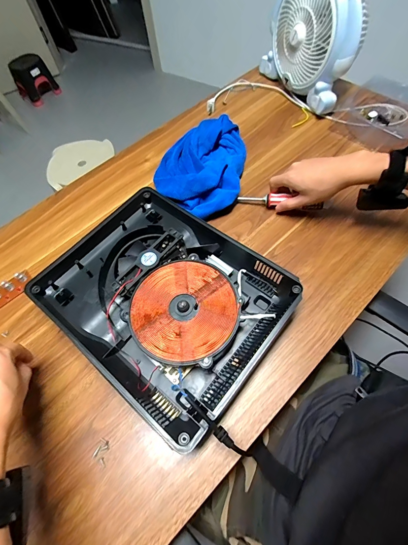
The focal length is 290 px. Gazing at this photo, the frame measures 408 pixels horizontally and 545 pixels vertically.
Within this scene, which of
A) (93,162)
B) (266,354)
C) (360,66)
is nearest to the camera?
(266,354)

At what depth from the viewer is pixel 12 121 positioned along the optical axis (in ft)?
7.13

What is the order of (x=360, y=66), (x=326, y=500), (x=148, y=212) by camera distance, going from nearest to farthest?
(x=326, y=500) < (x=148, y=212) < (x=360, y=66)

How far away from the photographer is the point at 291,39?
656mm

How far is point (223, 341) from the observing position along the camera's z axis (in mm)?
383

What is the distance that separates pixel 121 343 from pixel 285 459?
30.6 cm

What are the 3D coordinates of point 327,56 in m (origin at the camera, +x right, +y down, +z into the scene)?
(0.262, -0.456, 0.612)

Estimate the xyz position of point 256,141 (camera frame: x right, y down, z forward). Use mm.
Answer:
(121, -298, 662)

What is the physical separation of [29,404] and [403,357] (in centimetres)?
65.8

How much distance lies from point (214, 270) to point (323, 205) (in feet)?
0.80

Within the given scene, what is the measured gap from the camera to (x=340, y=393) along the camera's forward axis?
49.9cm

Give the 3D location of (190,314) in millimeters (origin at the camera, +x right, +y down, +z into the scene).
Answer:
(-19, 60, 409)

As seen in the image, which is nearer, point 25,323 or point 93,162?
point 25,323

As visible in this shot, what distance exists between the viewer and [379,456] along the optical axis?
303mm

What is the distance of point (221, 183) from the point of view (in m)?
0.55

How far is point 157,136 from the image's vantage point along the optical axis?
698 mm

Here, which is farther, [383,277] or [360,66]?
[360,66]

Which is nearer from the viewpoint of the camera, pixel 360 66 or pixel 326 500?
pixel 326 500

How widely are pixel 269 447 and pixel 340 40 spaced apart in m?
0.81

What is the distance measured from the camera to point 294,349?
1.407 ft

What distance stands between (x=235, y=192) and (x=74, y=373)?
41.1 cm

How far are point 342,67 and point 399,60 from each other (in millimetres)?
107

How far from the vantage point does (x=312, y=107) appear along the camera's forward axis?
2.260 ft
